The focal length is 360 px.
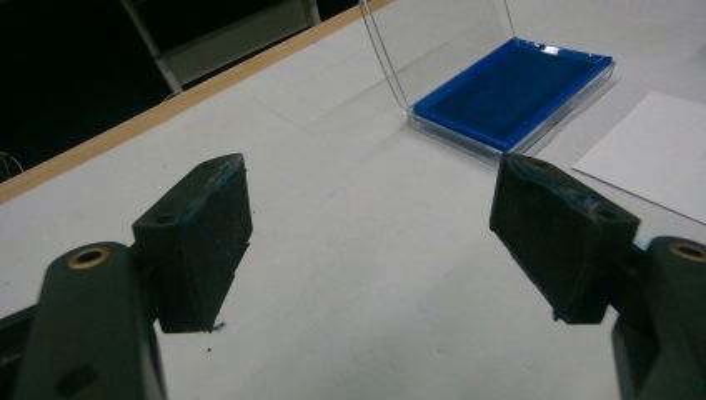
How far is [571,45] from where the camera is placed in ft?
1.06

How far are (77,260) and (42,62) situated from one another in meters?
1.73

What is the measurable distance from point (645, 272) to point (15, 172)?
75.66 inches

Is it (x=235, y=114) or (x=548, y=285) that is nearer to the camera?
(x=548, y=285)

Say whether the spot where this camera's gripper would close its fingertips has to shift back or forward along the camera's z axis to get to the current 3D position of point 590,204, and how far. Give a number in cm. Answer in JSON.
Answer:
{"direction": "back", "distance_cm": 3.0}

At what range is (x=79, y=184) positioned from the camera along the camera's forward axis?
320 millimetres

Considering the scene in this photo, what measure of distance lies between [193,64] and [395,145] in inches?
61.43

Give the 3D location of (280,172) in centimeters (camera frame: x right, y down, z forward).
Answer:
(-5.5, -2.1, 27.6)

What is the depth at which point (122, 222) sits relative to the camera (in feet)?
0.89

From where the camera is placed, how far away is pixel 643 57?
28.9 cm

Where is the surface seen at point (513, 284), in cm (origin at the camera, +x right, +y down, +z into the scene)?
(7.9, 4.1, 17.7)

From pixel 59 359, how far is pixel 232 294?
16.3 centimetres

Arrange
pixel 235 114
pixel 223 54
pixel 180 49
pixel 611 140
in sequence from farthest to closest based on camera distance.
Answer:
1. pixel 223 54
2. pixel 180 49
3. pixel 235 114
4. pixel 611 140

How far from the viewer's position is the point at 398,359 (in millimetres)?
163

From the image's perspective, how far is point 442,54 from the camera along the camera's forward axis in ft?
0.99

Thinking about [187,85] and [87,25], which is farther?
[187,85]

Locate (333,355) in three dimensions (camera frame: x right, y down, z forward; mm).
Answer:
(-9, 73, 170)

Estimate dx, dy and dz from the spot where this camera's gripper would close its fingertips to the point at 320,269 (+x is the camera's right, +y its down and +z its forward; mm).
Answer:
(-23, 44, 98)

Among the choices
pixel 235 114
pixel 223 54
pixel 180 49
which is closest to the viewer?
pixel 235 114

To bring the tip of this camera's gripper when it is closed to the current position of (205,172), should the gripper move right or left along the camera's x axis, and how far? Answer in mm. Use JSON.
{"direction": "left", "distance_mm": 43}

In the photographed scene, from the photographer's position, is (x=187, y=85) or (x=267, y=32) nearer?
(x=187, y=85)

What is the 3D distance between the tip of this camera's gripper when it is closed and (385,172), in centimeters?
14.7

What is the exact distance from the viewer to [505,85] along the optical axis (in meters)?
0.28

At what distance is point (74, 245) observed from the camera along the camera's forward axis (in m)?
0.26

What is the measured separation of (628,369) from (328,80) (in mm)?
348

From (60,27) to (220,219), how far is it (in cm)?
166.7

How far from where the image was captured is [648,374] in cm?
6.0
